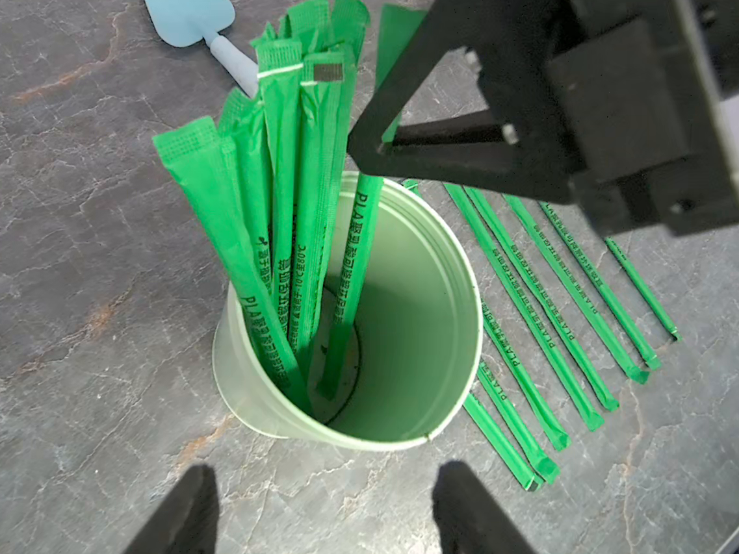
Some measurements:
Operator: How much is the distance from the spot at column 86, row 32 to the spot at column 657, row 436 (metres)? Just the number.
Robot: 0.573
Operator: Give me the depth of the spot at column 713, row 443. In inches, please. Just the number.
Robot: 17.3
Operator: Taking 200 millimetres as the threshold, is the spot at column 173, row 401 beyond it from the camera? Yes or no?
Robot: yes
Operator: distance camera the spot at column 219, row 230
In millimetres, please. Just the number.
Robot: 130
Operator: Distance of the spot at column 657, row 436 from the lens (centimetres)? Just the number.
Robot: 41.8
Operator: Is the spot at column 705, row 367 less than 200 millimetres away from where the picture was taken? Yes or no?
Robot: no
